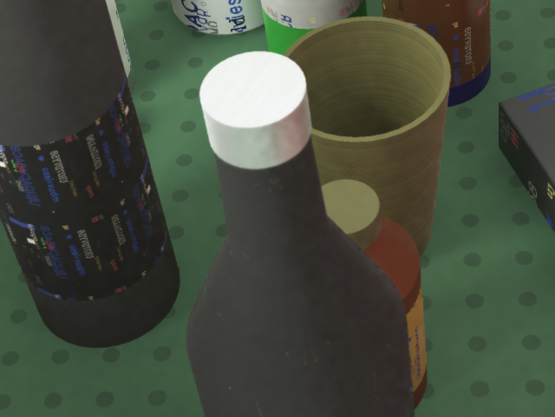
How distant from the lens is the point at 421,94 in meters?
0.706

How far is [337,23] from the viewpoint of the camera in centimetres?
69.4

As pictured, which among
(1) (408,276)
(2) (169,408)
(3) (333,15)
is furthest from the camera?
(3) (333,15)

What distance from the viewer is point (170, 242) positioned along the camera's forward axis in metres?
0.727

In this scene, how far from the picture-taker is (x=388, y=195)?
0.679m

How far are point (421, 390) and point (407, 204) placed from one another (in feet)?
0.292

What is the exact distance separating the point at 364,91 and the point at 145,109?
0.163 m

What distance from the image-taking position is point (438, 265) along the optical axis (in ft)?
2.409

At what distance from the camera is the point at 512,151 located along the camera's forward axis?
76.0cm

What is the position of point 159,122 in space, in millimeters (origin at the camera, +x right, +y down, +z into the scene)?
(-68, -49, 824)

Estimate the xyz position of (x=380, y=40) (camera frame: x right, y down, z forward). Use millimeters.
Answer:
(50, -82, 700)

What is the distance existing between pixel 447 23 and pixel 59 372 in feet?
0.889

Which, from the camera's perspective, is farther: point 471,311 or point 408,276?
point 471,311

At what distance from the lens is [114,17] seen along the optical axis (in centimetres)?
80.0

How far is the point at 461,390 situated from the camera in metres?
0.684

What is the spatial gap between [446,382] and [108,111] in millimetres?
209

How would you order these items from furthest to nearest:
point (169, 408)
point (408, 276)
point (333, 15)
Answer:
point (333, 15), point (169, 408), point (408, 276)

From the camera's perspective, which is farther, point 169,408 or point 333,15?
point 333,15

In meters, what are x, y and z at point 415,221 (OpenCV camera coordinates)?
(0.068, 0.006, 0.708)

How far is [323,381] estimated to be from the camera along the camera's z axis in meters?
0.459

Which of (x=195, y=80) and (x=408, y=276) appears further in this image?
(x=195, y=80)

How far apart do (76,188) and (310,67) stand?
13.8 cm

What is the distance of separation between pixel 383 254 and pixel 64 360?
0.200 metres
